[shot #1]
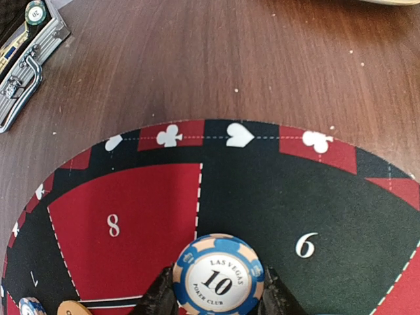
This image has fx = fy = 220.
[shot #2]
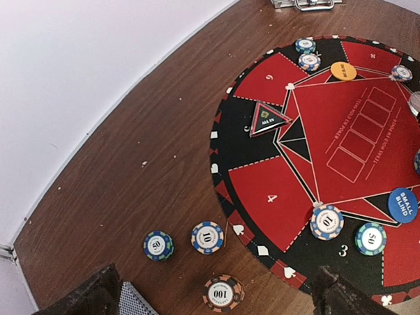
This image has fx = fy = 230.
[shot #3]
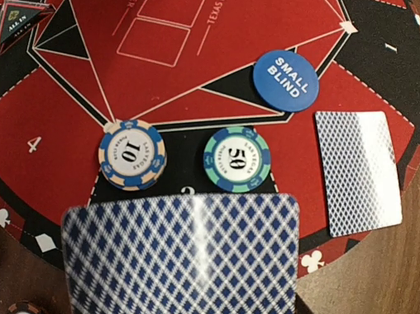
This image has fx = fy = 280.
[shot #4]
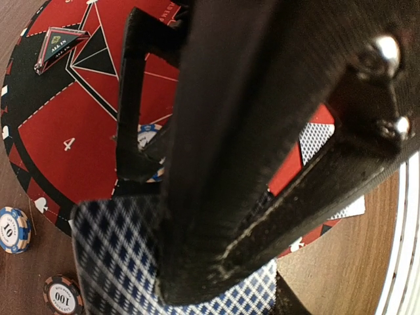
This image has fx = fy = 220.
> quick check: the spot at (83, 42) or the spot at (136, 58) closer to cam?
The spot at (136, 58)
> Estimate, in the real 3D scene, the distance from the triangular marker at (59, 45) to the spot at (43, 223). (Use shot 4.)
Roughly 181 millimetres
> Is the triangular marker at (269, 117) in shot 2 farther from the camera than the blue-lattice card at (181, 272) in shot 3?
Yes
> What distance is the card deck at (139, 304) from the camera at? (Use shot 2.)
Roughly 255 millimetres
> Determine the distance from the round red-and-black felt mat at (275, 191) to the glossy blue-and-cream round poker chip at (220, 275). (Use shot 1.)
Roughly 50 millimetres
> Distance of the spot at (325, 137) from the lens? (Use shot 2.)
Roughly 310 millimetres
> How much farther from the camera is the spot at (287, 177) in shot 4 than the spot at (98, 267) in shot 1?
50 millimetres
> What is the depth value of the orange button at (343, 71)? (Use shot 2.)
Roughly 351 millimetres
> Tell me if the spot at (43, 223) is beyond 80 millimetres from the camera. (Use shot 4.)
Yes
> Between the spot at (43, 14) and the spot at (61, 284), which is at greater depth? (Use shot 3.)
The spot at (43, 14)
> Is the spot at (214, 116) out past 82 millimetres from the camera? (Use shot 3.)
Yes
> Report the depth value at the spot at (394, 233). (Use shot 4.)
Roughly 171 millimetres
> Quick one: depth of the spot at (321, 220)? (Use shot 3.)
Roughly 166 millimetres
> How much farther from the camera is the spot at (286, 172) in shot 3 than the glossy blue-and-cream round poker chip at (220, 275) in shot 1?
88 millimetres
